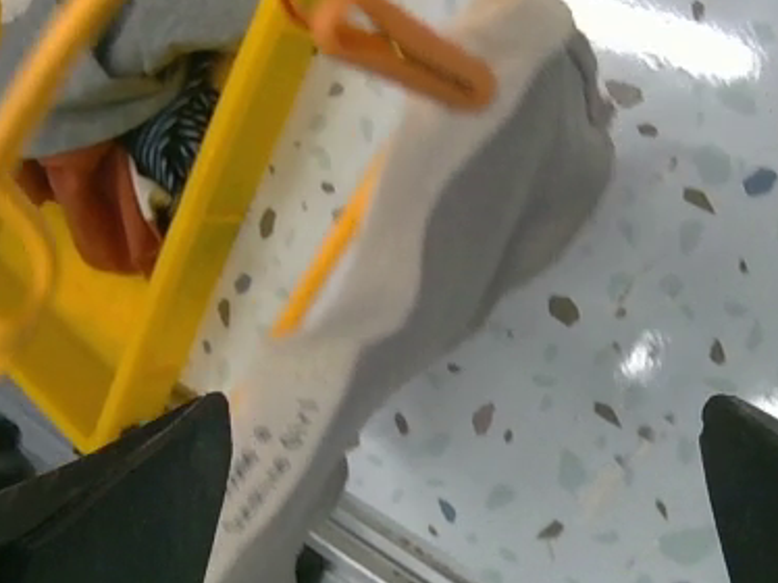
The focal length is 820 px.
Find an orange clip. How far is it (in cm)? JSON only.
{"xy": [406, 53], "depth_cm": 18.6}
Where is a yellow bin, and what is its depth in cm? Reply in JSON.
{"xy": [102, 357], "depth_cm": 60.6}
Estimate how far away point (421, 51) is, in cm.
18.5
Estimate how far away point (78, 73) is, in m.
0.455
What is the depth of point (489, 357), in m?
0.459
